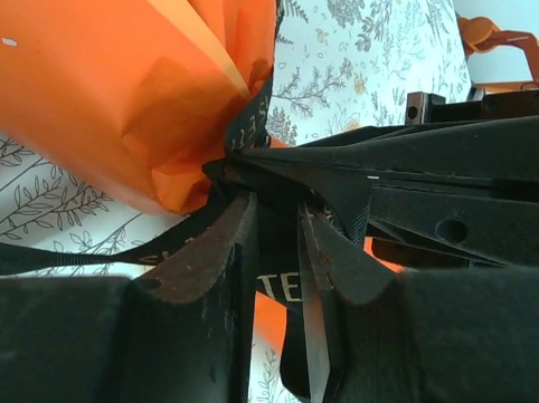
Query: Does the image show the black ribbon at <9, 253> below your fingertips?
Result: yes
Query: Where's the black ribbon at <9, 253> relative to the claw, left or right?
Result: left
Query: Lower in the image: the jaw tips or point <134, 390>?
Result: point <134, 390>
